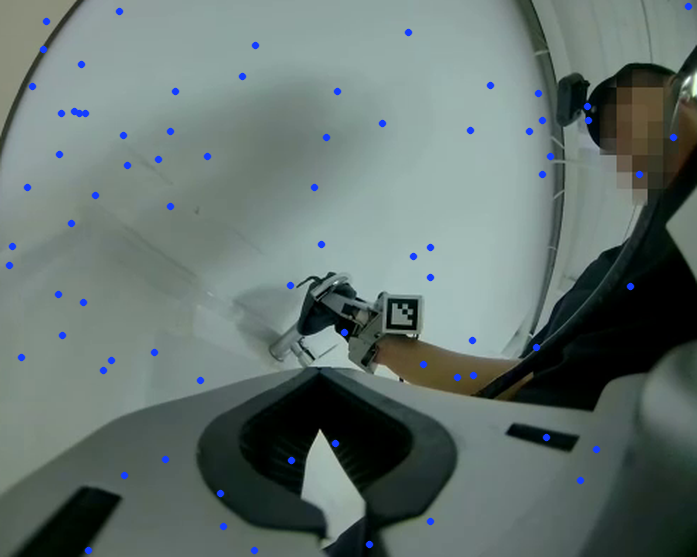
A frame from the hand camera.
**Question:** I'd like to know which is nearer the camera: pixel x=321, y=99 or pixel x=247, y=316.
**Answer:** pixel x=321, y=99

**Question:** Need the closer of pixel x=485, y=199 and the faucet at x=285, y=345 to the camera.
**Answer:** faucet at x=285, y=345

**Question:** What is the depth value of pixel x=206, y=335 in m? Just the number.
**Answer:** 0.365

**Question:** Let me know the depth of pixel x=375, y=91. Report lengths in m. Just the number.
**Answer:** 0.395

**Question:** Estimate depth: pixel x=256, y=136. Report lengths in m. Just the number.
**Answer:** 0.326

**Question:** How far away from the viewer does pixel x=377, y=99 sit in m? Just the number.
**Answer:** 0.407

